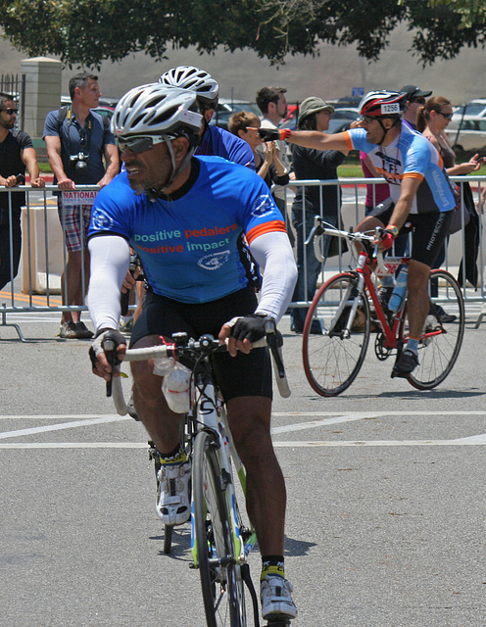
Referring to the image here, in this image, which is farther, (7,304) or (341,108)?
(341,108)

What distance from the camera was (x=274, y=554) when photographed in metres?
6.49

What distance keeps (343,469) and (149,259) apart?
12.3 ft

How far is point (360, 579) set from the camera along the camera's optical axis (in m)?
7.69

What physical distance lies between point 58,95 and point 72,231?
44.4m

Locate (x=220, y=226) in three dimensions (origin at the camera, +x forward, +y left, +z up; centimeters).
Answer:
(692, 8, 30)

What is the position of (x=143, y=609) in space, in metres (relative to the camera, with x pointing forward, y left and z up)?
(7.16, 0.35, -1.06)

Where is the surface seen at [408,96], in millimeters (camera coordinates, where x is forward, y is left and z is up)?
(14062, -1158, 1522)

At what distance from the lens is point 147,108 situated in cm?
660

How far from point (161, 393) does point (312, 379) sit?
6.68 m

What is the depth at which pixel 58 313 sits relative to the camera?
21.3 metres

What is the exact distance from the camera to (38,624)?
6.92 metres

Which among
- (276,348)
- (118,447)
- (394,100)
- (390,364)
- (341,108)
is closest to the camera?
(276,348)

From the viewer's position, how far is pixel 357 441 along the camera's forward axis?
1171 centimetres

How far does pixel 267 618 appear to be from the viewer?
20.5ft

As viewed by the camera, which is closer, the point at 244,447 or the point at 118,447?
the point at 244,447

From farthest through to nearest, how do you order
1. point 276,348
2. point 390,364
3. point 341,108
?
1. point 341,108
2. point 390,364
3. point 276,348

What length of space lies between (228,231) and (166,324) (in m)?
0.41

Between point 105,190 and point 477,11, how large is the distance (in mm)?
44017

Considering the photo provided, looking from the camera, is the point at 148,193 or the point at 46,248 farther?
the point at 46,248

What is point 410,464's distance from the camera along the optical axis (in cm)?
1072

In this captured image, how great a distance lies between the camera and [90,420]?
41.9 feet

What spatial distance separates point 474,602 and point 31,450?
15.1ft
